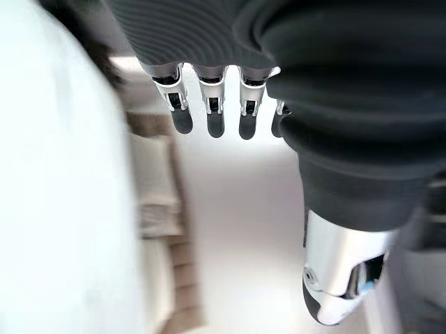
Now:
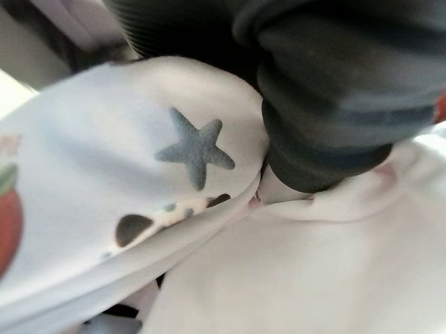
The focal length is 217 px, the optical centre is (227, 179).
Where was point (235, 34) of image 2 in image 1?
on the gripper
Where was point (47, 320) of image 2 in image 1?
out of view
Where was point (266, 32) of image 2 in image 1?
on the gripper
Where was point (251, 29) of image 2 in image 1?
on the gripper
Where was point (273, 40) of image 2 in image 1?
on the gripper
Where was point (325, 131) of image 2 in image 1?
moved
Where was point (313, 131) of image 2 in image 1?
moved
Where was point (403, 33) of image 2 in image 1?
on the gripper
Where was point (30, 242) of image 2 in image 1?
out of view
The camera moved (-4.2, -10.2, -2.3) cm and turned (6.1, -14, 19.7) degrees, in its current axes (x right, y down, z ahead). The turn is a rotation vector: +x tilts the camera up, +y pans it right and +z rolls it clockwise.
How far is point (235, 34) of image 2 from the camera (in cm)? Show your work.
In image 1: it moves with the camera, so can't triangulate
Depth ≈ 7.4 cm
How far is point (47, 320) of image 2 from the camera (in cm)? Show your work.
In image 1: out of view, so can't triangulate
Depth ≈ 10.6 cm
